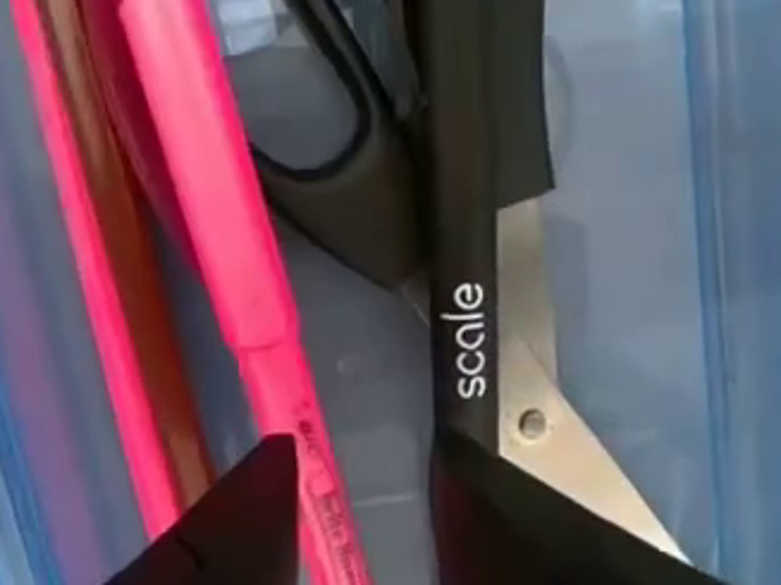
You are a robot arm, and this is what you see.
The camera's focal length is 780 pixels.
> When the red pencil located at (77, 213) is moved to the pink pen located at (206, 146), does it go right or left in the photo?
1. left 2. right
2
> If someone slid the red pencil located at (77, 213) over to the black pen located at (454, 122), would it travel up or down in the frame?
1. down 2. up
2
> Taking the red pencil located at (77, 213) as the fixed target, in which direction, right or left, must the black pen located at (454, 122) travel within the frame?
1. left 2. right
1
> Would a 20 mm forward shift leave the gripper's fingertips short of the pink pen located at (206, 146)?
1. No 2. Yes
1
